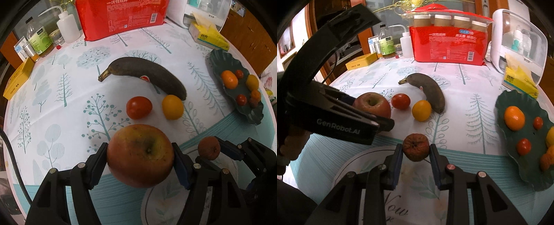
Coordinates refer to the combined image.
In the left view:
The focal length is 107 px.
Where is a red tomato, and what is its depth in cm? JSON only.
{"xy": [138, 107], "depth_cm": 13.5}
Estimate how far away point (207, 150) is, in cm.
10.2
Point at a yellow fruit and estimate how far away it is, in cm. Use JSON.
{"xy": [172, 107], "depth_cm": 13.4}
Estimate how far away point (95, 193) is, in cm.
11.9
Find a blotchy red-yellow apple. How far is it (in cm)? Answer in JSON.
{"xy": [139, 155], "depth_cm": 7.6}
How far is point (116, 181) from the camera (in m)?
0.127
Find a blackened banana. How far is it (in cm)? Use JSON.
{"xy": [148, 76], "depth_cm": 15.7}
